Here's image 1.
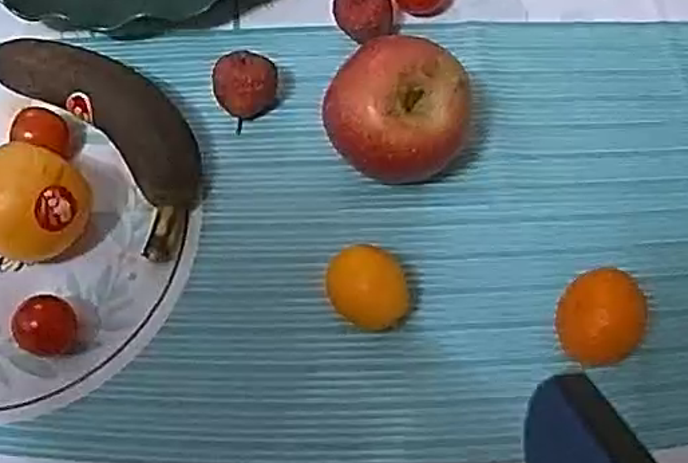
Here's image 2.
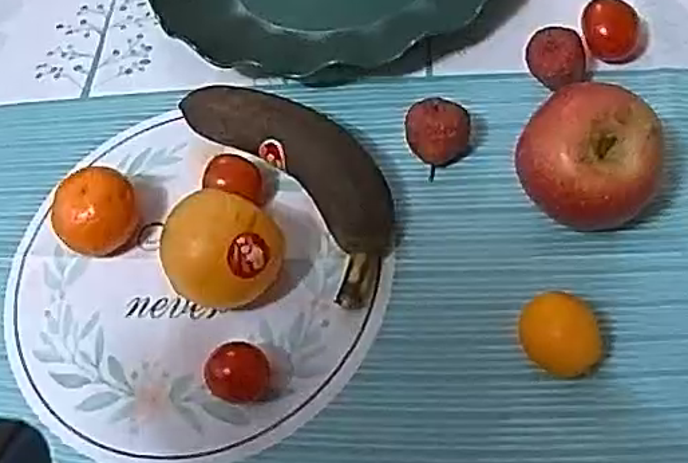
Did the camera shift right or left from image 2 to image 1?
right
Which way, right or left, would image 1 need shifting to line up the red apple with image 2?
right
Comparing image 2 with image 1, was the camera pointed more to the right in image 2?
no
